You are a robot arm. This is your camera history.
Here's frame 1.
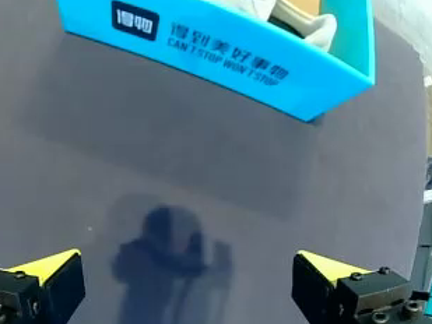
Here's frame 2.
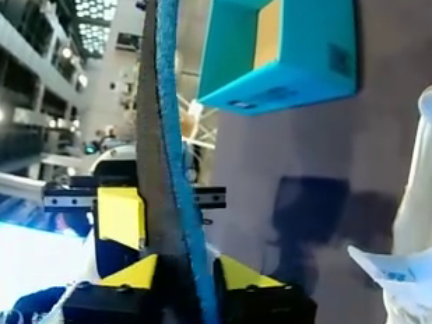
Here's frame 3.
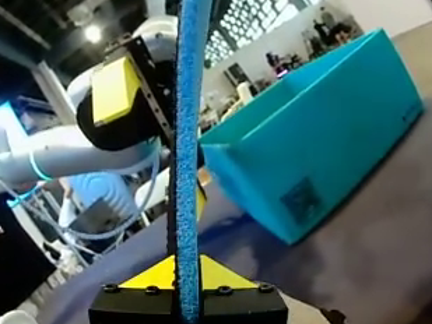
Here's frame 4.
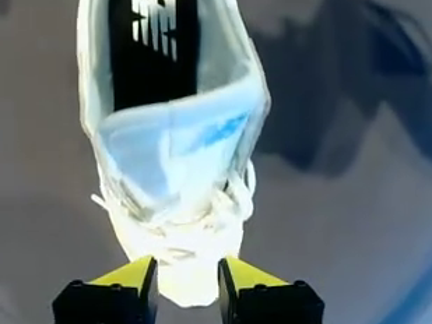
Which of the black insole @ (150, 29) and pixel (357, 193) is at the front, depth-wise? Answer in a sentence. The black insole @ (150, 29) is closer.
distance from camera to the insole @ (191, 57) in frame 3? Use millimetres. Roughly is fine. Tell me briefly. Roughly 74 mm from the viewpoint.
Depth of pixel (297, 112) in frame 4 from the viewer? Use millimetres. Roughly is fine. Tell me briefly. 250 mm.
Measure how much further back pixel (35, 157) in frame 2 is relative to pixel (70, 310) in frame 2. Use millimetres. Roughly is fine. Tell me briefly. Roughly 6875 mm.
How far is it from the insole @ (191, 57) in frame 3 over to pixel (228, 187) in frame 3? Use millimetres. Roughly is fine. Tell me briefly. 444 mm or so.
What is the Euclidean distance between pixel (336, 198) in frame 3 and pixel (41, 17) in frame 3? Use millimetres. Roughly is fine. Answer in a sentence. They're about 7439 mm apart.
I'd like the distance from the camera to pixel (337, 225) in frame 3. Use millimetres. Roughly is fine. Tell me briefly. About 310 mm.
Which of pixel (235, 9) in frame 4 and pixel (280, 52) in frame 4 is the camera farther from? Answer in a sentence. My answer is pixel (280, 52) in frame 4.
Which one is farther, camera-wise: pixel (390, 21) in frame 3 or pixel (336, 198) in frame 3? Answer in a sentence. Pixel (390, 21) in frame 3 is the farther one.
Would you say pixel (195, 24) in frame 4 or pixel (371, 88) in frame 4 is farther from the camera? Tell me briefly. Probably pixel (371, 88) in frame 4.
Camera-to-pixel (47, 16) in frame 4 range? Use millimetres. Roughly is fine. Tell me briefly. 192 mm from the camera.
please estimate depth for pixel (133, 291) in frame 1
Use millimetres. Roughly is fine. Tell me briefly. Depth: 307 mm.
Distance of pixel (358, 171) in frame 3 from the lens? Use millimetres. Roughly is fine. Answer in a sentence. Its depth is about 344 mm.
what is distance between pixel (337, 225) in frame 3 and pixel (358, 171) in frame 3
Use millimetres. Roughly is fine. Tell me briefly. ~81 mm
